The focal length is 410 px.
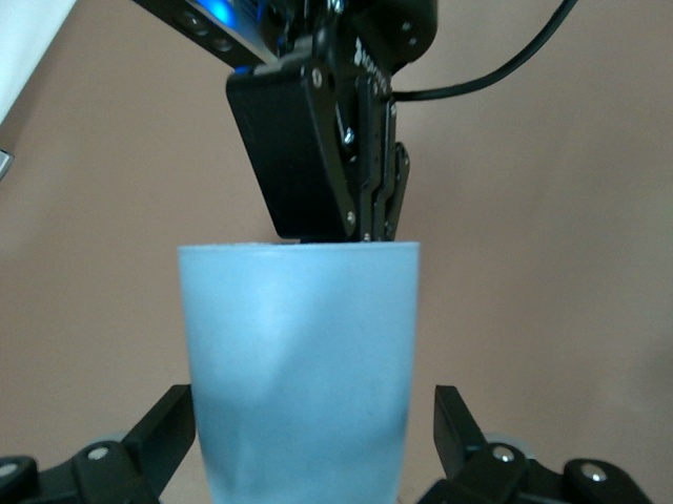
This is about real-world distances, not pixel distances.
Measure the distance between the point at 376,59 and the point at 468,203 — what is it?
382 mm

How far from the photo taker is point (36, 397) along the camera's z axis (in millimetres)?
497

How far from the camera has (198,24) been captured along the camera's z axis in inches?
6.45

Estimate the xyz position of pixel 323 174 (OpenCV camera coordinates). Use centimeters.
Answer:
(-0.6, -3.1, 15.3)

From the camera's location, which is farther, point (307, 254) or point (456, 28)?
point (456, 28)

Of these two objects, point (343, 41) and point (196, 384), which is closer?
point (196, 384)

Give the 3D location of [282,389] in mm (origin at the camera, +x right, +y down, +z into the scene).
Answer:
(-17, 39, 119)

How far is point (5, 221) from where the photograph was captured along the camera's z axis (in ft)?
1.693

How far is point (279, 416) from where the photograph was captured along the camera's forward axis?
121mm

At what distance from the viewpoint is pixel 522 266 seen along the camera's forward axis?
1.742 feet

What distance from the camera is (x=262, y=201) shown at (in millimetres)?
529

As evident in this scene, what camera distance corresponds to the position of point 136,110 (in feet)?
1.752

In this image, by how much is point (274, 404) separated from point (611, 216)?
577mm

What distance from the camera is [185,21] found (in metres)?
0.162

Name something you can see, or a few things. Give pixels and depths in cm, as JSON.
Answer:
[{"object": "cup", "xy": [300, 369], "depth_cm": 11.8}]

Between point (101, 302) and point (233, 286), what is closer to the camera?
point (233, 286)

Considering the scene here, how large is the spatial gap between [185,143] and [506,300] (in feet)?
1.529

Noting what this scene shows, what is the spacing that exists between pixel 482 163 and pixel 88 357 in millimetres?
563
